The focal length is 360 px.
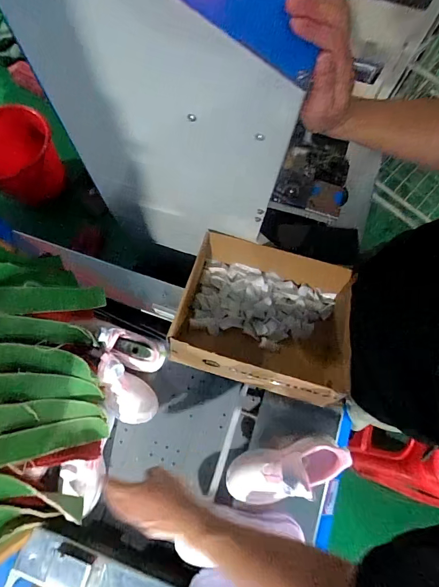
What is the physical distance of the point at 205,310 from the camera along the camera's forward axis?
769 mm

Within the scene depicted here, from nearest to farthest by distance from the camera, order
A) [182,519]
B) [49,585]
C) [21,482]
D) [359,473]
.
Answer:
[182,519] < [21,482] < [49,585] < [359,473]

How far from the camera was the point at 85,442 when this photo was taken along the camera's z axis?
2.114 ft

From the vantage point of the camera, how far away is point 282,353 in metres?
0.728

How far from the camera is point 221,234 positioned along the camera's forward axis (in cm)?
72.6

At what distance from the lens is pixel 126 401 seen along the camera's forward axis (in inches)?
27.78

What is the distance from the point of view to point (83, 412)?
65.3 cm

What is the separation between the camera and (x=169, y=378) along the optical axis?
30.84 inches

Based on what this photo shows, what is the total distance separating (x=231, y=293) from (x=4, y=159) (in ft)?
3.583

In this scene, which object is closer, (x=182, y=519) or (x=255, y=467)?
(x=182, y=519)

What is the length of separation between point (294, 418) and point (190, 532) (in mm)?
319

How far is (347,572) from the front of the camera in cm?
40.7

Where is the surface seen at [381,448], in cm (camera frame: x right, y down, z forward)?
(50.7, 48.5, 118.9)

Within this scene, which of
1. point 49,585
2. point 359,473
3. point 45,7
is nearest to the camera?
point 45,7

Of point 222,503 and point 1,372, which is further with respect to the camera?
point 222,503

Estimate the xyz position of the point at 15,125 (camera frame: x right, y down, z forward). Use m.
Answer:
(-0.749, -0.619, 1.254)

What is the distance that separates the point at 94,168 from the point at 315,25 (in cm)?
43.9

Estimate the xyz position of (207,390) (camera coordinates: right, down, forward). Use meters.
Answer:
(-0.028, 0.210, 0.794)

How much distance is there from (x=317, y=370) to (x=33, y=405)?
0.511 meters

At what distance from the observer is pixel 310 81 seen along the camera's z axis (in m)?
0.361

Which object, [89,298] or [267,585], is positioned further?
[89,298]

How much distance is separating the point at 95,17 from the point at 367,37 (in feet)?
3.190

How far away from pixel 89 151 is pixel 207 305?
37.6 centimetres
